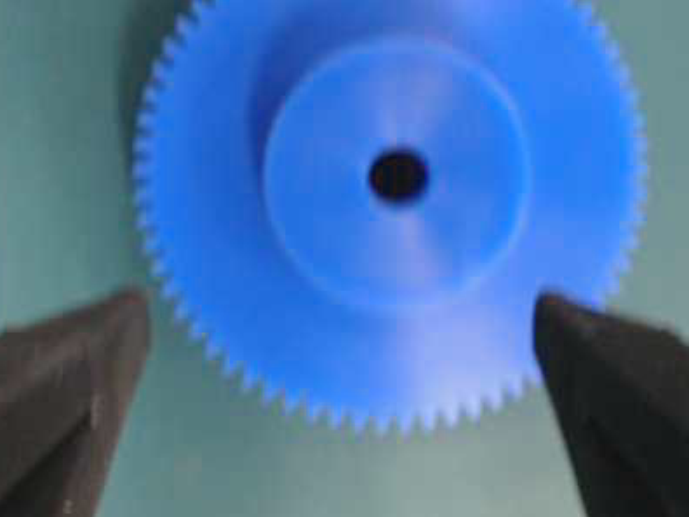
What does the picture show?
A blue toothed gear with a dark center hole lies on a greenish surface between two dark gripper fingers.
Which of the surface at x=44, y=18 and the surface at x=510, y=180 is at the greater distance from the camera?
the surface at x=44, y=18
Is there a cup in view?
No, there is no cup in view.
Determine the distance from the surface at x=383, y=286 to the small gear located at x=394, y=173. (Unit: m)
0.020 m
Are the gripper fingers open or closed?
open
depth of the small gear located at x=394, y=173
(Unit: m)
0.194 m
